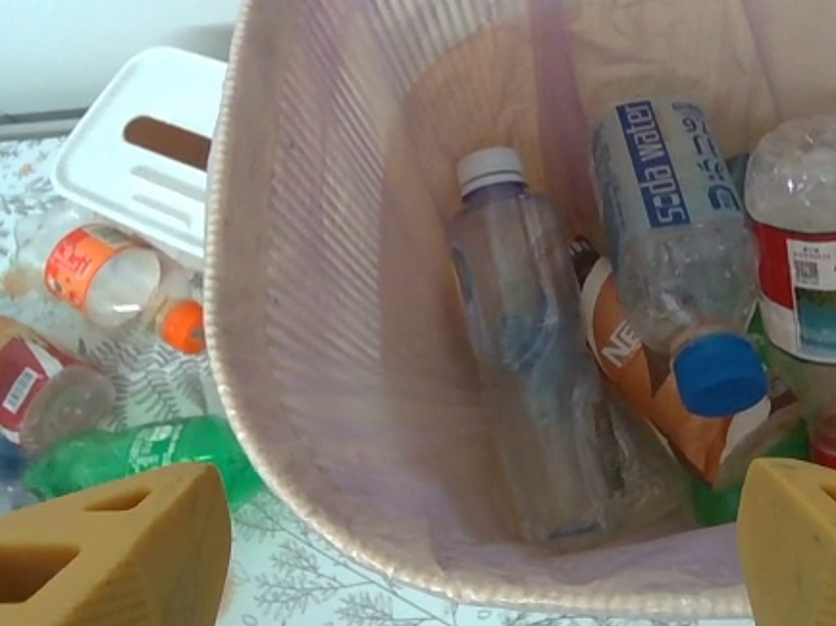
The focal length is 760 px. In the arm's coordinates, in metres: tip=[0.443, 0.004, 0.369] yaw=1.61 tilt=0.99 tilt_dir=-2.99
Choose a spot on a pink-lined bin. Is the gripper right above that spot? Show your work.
Pink-lined bin: pixel (276, 341)
Spot straight below the gripper: (542, 560)
Error right in the picture ≈ -0.065 m
Error up in the picture ≈ 0.053 m
Picture right, in the arm's axes = (cos(yaw), sin(yaw)) = (cos(1.61), sin(1.61)) = (-0.039, 0.999)
Picture up, in the arm's axes = (-sin(yaw), cos(yaw)) = (-0.999, -0.039)
Move = error right × picture right + error up × picture up = -0.065 × (-0.039, 0.999) + 0.053 × (-0.999, -0.039) = (-0.050, -0.067) m
New position = tip + move = (0.443, 0.004) + (-0.050, -0.067) = (0.393, -0.063) m
Length of the move = √((-0.050)² + (-0.067)²) = 0.084 m
Lined up (within 0.02 m)? 0.084 ≥ 0.02, so no
